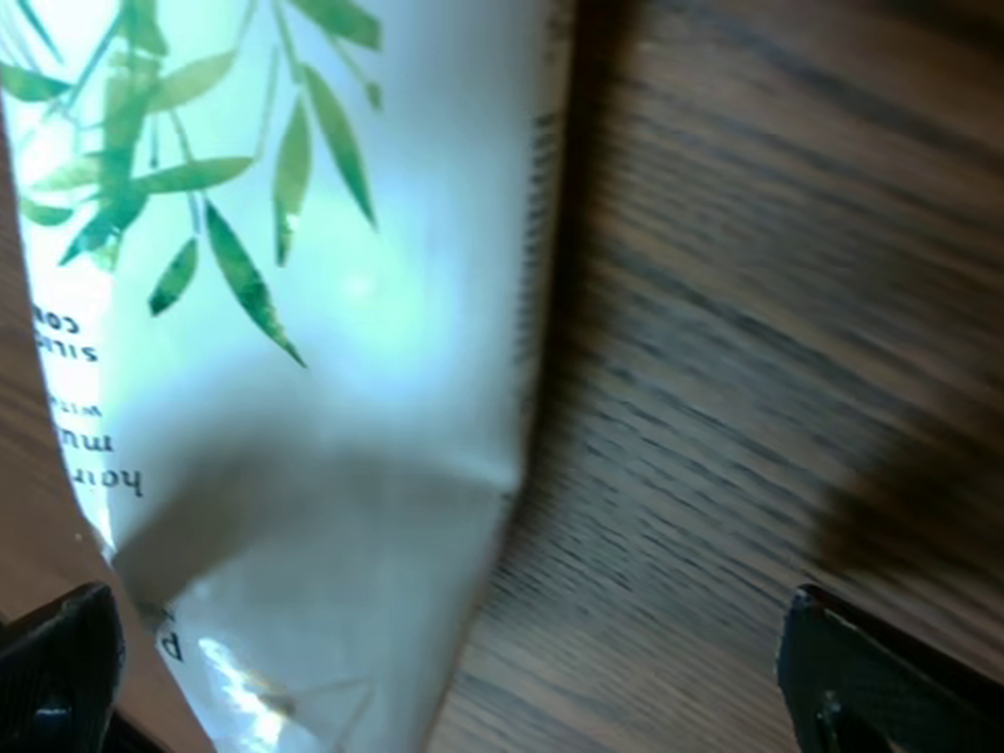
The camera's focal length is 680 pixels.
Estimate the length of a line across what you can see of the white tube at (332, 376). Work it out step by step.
Actual size ≈ 5.9 cm
Edges: (47, 376), (534, 376)
Size in pixels = 534 - 47 = 487 px
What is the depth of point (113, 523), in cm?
8.9
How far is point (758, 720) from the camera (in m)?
0.122
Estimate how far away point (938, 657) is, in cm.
7.0
